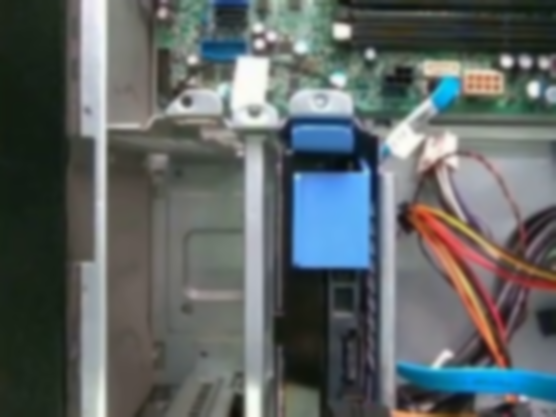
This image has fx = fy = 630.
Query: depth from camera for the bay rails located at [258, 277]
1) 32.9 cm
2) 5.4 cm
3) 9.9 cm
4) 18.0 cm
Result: 4
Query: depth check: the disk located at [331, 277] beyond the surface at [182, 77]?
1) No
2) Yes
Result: 1
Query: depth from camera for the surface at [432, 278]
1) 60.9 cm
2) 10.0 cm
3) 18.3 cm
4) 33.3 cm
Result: 4
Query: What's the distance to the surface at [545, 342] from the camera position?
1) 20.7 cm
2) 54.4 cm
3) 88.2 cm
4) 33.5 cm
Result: 4
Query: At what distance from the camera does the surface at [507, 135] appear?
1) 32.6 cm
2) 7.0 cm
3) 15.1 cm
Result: 1
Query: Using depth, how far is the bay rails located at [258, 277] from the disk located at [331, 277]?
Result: 2.1 cm
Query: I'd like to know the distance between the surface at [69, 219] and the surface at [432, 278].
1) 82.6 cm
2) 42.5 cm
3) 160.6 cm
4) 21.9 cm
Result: 4
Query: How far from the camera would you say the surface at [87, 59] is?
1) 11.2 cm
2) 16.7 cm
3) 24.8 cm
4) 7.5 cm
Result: 2
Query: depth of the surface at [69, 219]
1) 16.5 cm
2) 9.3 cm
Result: 1
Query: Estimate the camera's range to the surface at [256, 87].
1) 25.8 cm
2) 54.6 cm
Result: 1
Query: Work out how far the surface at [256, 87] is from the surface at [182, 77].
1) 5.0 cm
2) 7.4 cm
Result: 2
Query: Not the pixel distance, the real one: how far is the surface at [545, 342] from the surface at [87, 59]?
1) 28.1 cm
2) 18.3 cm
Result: 1
